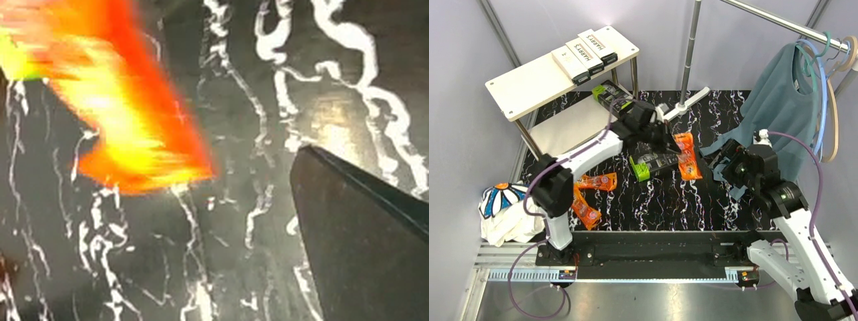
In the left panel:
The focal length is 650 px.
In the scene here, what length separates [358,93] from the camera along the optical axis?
36.4 centimetres

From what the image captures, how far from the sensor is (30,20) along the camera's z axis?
0.227m

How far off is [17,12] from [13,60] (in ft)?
0.665

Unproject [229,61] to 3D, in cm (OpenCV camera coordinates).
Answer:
(0.9, -6.1, 40.1)

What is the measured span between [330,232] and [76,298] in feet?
1.317

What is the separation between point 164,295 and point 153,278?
1.3 cm

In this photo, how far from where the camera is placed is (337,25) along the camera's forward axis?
1.192 ft

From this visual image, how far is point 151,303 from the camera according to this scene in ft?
1.517

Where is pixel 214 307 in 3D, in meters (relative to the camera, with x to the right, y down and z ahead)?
(-0.002, 0.093, 0.436)

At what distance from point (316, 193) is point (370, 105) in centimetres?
23.6

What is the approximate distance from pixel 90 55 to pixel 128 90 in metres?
0.018

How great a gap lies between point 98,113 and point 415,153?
0.191 m

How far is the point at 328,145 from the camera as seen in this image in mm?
378

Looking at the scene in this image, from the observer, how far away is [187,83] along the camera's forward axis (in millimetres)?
419

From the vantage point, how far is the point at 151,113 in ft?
0.726

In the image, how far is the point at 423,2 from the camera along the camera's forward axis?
0.339 metres

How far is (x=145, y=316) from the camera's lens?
0.468 meters

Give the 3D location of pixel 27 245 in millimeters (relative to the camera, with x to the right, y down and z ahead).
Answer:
(-151, 69, 521)
